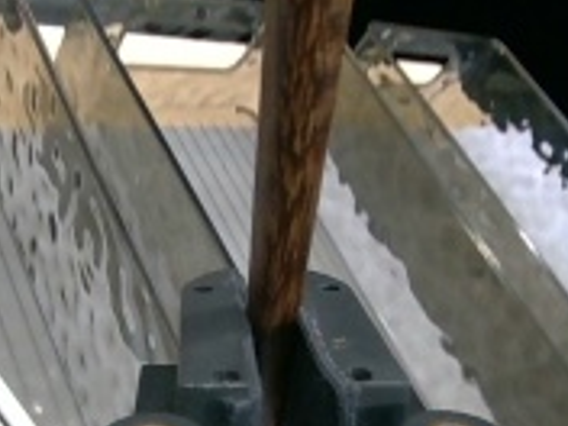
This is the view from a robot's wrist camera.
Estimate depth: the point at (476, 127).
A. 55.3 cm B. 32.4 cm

A. 55.3 cm

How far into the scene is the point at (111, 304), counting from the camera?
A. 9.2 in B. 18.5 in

A. 9.2 in

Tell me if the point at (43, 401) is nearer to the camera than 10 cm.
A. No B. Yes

A. No

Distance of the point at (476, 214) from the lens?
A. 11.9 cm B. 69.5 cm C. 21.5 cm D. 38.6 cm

D. 38.6 cm

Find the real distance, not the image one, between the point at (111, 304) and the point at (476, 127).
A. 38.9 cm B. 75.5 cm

A. 38.9 cm

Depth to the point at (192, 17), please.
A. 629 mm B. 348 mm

B. 348 mm

